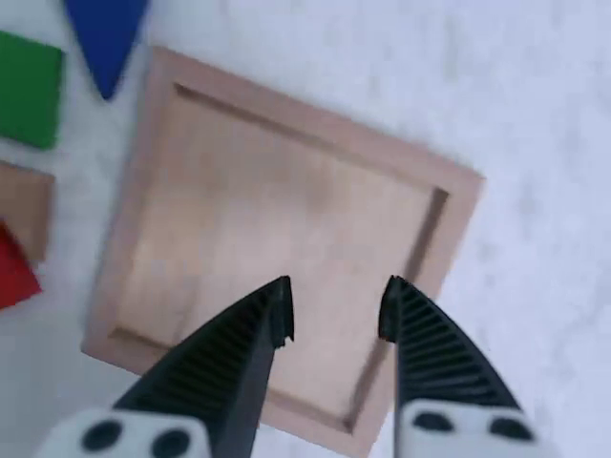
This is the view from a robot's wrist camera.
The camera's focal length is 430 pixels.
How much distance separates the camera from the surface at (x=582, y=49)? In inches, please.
5.9 inches from the camera.
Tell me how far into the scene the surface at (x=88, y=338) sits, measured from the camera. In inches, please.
Depth: 6.7 inches.
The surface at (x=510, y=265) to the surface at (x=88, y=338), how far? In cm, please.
That's roughly 16.6 centimeters.
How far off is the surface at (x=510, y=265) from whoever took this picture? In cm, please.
The surface at (x=510, y=265) sits about 16.6 centimeters away.
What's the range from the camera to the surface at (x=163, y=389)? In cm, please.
8.6 centimeters or so.
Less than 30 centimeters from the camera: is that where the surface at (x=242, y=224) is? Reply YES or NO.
YES.
